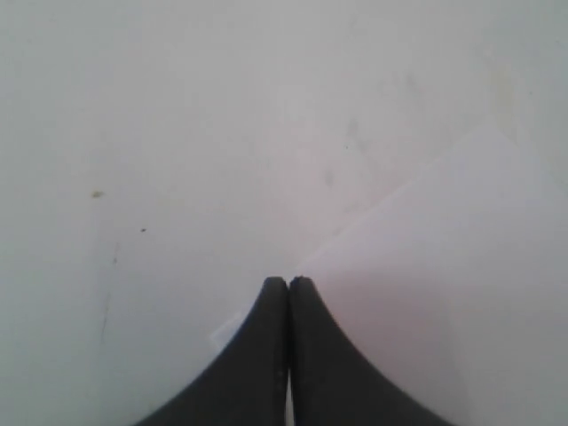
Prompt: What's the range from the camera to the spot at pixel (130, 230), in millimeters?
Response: 125

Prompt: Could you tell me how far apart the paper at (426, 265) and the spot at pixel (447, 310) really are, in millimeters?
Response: 19

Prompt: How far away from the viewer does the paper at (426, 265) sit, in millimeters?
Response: 180

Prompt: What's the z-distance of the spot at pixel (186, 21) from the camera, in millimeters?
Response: 162

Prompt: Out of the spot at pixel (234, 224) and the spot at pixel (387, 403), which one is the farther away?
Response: spot at pixel (234, 224)

